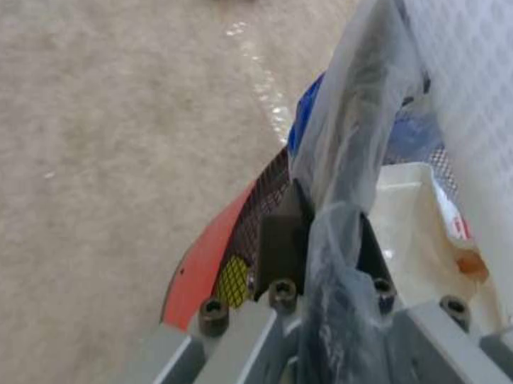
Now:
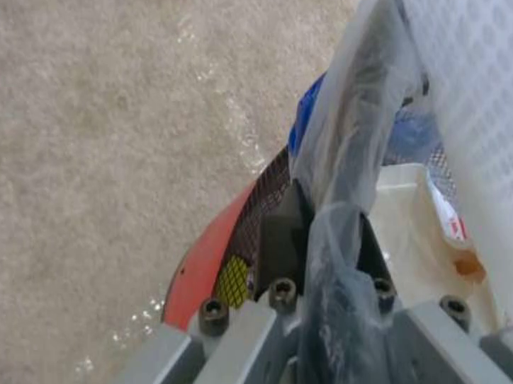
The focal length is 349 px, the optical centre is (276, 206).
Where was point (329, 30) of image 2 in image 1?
hidden
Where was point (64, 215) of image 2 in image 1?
[137, 200]
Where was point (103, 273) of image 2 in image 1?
[168, 257]
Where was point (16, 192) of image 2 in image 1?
[97, 174]
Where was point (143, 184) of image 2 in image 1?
[204, 181]
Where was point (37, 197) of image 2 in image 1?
[114, 182]
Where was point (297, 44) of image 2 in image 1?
hidden
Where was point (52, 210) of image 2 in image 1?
[127, 195]
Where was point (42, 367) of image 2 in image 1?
[115, 335]
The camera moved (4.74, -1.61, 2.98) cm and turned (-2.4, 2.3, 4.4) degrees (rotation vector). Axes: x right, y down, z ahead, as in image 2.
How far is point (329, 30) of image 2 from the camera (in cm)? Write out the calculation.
Same point in image 1: hidden, so can't triangulate
Estimated depth: about 70.3 cm
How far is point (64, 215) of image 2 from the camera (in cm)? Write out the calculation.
Same point in image 1: (137, 200)
Lens distortion: small
With the camera's turn undone = (137, 200) rotated by (2.4, -2.3, -4.4) degrees = (120, 197)
Disparity in x = 120 - 64 = 56 px
Pixels from centre = 120 - 276 = -156 px
Depth = (focal length * move right - pixels from centre * move ahead) / disparity = (349 * 4.74 - (-156) * 2.98) / 56 = (1654.26 - (-464.88)) / 56 = 2119.14 / 56 = 37.8 cm
